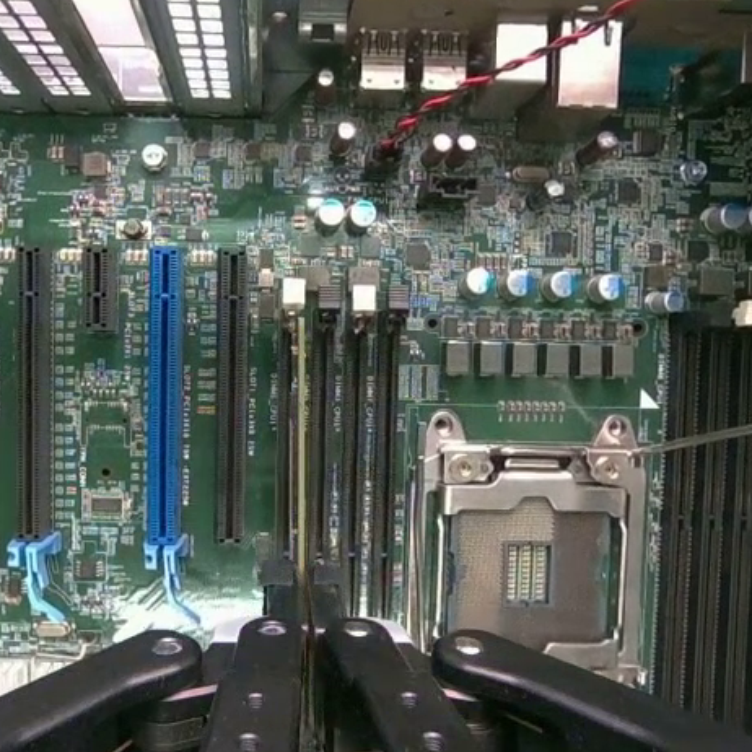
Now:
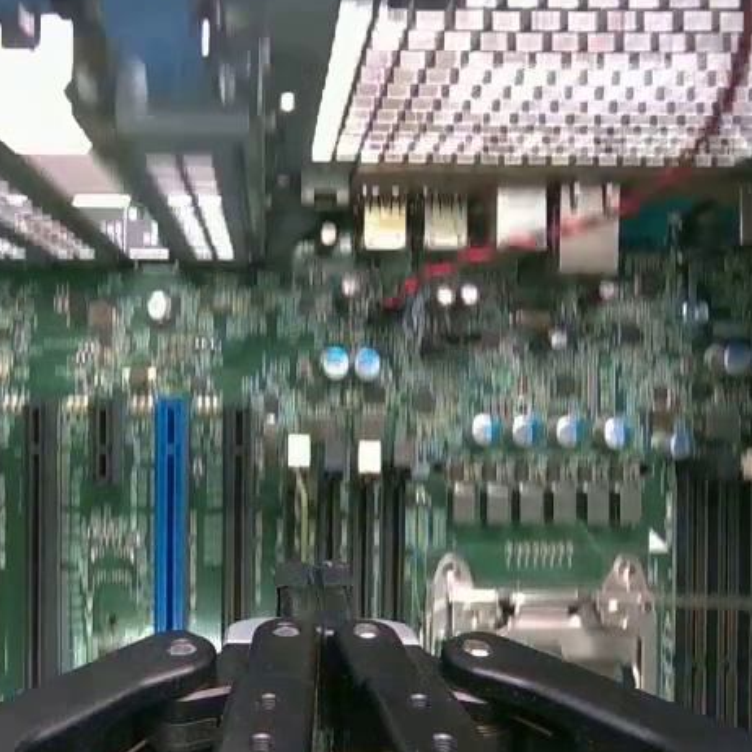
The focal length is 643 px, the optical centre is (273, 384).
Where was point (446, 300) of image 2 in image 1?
[443, 147]
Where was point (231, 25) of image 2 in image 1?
out of view
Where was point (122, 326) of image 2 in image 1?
[117, 176]
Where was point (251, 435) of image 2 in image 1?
[246, 282]
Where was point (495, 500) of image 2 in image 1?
[489, 353]
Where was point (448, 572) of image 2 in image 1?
[440, 426]
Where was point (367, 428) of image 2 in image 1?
[361, 276]
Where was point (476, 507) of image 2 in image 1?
[469, 359]
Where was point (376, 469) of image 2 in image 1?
[371, 312]
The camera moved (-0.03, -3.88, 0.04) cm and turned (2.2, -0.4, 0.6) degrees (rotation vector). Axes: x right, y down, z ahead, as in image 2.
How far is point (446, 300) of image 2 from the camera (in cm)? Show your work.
Match in image 1: (443, 147)
Lens distortion: small
Without the rotation = (443, 147) rotated by (-2.2, 0.4, -0.6) degrees = (443, 172)
Disparity in y = 172 - 300 = -128 px
Pixels from centre = 172 - 384 = -212 px
Depth = (focal length * move down - pixels from centre * move ahead) / disparity = (643 * (-3.88) - (-212) * 0.04) / (-128) = (-2494.84 - (-8.48)) / (-128) = -2486.36 / (-128) = 19.4 cm
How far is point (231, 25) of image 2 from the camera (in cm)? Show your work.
Match in image 1: out of view, so can't triangulate
Estimated depth ≈ 8.4 cm
